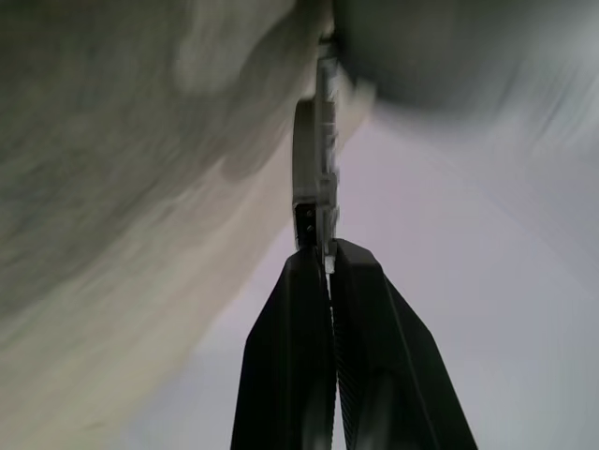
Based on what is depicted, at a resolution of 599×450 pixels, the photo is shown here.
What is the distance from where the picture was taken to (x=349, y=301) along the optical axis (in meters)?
0.07

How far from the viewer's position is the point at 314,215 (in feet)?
0.30

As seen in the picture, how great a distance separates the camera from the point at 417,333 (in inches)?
2.69

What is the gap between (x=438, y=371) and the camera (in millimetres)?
63

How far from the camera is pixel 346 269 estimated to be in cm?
7.8

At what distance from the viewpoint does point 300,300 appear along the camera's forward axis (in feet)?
0.23

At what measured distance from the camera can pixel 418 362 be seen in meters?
0.06

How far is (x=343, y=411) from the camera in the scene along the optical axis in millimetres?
72
